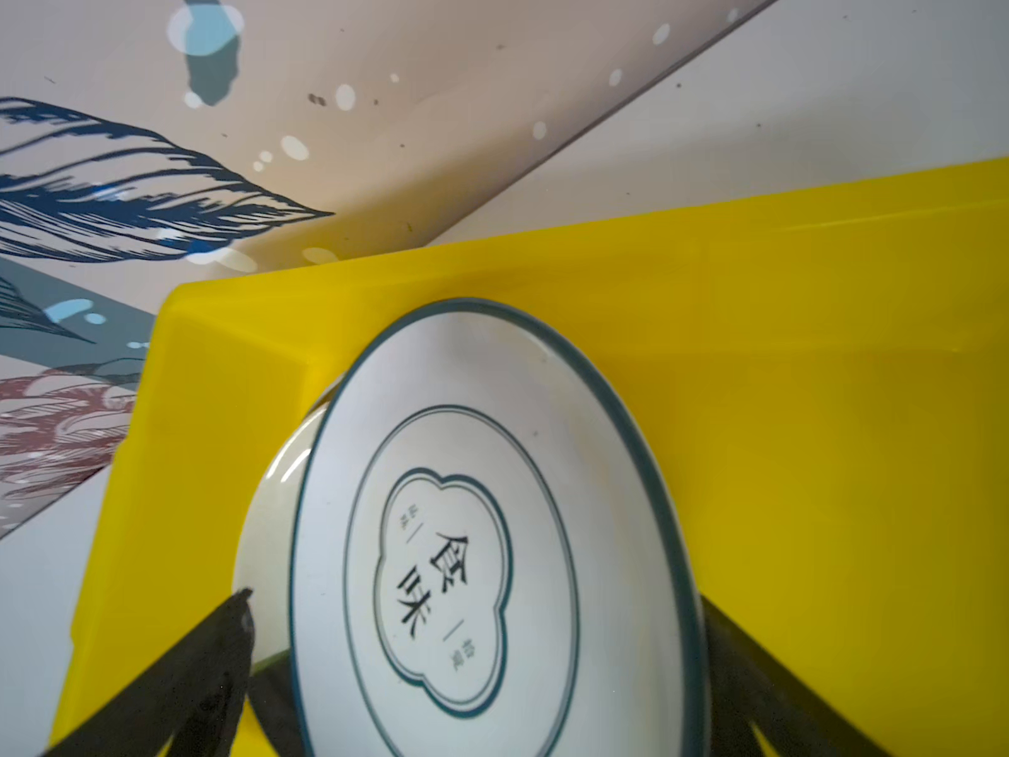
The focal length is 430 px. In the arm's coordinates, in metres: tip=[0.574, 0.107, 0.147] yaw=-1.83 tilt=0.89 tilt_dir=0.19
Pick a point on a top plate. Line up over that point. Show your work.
Top plate: at (499, 626)
Going straight down, the gripper lands at: (517, 592)
Error right in the picture ≈ -0.009 m
Error up in the picture ≈ -0.011 m
Picture right, in the arm's axes = (cos(yaw), sin(yaw)) = (cos(-1.83), sin(-1.83)) = (-0.256, -0.967)
Picture up, in the arm's axes = (-sin(yaw), cos(yaw)) = (0.967, -0.256)
Move = error right × picture right + error up × picture up = -0.009 × (-0.256, -0.967) + (-0.011) × (0.967, -0.256) = (-0.008, 0.012) m
New position = tip + move = (0.574, 0.107) + (-0.008, 0.012) = (0.566, 0.119) m
Length of the move = √((-0.008)² + 0.012²) = 0.014 m
Lined up before moving (within 0.02 m)? 0.014 < 0.02, so yes
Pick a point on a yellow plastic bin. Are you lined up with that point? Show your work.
Yellow plastic bin: at (827, 340)
Going straight down, the gripper lands at: (517, 592)
Error right in the picture ≈ 0.106 m
Error up in the picture ≈ 0.082 m
Picture right, in the arm's axes = (cos(yaw), sin(yaw)) = (cos(-1.83), sin(-1.83)) = (-0.256, -0.967)
Picture up, in the arm's axes = (-sin(yaw), cos(yaw)) = (0.967, -0.256)
Move = error right × picture right + error up × picture up = 0.106 × (-0.256, -0.967) + 0.082 × (0.967, -0.256) = (0.052, -0.123) m
New position = tip + move = (0.574, 0.107) + (0.052, -0.123) = (0.626, -0.016) m
Length of the move = √(0.052² + (-0.123)²) = 0.134 m
Lined up (within 0.02 m)? 0.134 ≥ 0.02, so no
